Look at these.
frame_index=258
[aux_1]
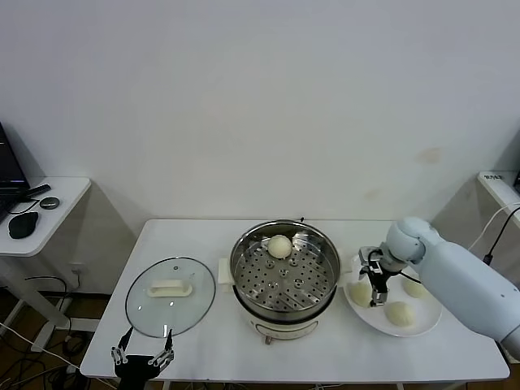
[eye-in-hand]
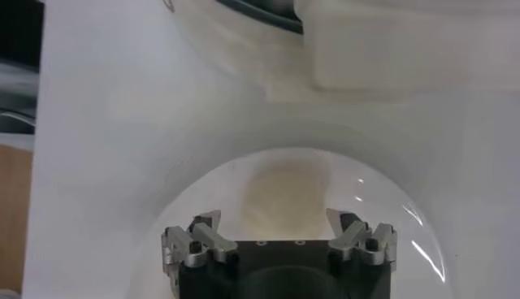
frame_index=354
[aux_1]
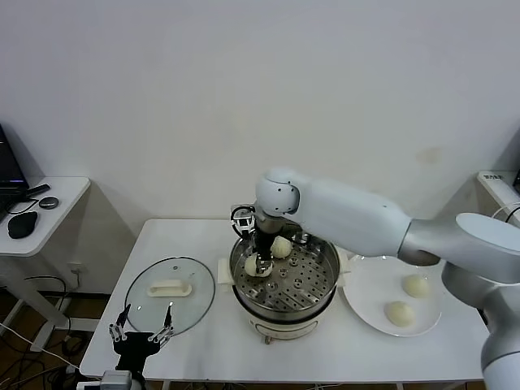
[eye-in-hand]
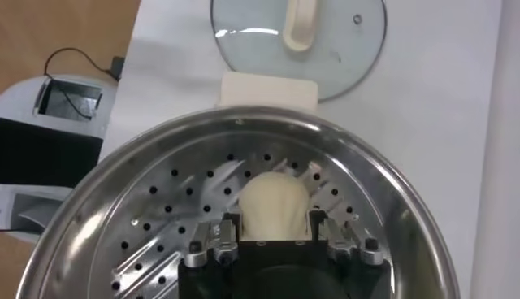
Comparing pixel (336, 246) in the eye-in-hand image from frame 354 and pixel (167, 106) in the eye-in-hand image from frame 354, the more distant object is pixel (167, 106) in the eye-in-hand image from frame 354.
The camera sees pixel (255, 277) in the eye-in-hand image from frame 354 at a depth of 13.7 centimetres.
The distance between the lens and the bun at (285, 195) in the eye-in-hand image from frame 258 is 26.0 centimetres.
